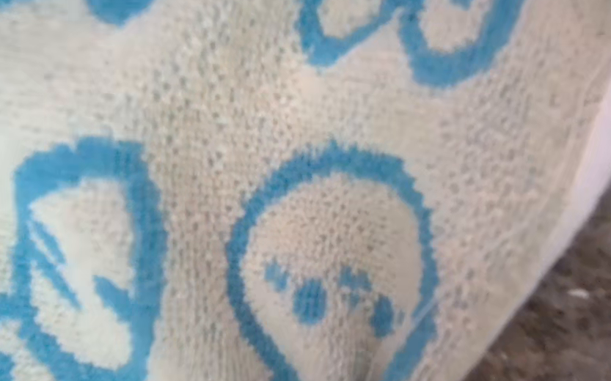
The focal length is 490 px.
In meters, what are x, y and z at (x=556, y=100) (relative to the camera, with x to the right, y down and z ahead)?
(0.041, -0.014, 0.079)

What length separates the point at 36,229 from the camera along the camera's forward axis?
91mm

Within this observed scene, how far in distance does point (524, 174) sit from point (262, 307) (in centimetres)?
5.0

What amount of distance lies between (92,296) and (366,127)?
57mm

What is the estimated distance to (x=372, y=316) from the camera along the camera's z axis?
0.085 meters

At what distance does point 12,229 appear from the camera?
0.302 feet

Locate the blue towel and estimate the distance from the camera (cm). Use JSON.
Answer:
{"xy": [179, 131], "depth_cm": 8.7}

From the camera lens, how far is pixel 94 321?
9.2 cm

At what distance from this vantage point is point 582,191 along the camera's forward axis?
0.081 m

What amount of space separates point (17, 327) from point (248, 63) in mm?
62

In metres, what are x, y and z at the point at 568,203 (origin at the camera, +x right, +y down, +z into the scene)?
(0.045, 0.002, 0.081)

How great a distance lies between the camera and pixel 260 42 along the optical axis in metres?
0.084

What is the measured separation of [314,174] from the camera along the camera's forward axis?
0.279ft

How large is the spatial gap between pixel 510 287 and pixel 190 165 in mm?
59

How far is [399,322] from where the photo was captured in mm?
84
